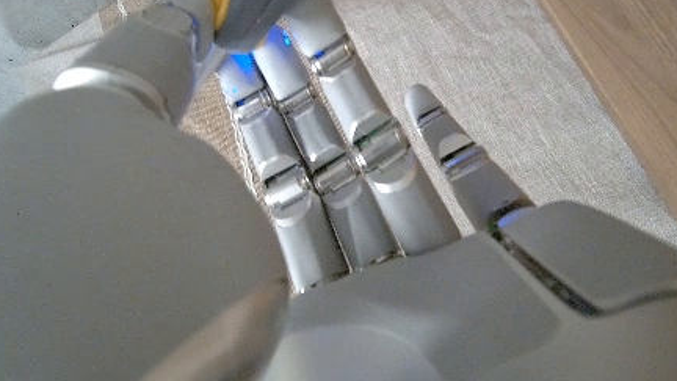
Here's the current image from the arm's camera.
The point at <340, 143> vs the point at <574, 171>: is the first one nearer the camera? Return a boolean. True
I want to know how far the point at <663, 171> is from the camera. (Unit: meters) 0.324
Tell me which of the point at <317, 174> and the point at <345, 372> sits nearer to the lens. point at <345, 372>
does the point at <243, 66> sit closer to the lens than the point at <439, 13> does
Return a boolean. True
